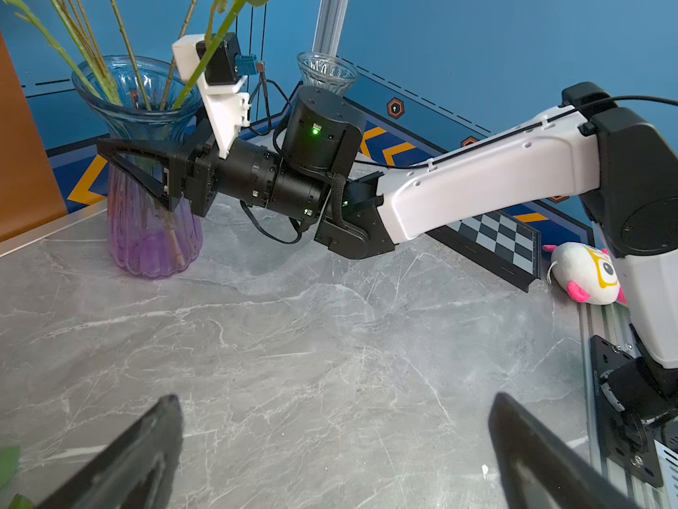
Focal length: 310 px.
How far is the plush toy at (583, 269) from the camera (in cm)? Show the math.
Real size ≈ 10.2 cm
Opposite edges: (583, 244), (585, 302)
Size in pixels = sqrt((585 - 583)^2 + (302 - 244)^2) = 58 px
Depth = focal length * real size / size in pixels = 310 * 10.2 / 58 = 54.5 cm
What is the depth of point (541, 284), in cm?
60.6
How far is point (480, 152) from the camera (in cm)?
27.7
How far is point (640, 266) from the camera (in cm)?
27.9
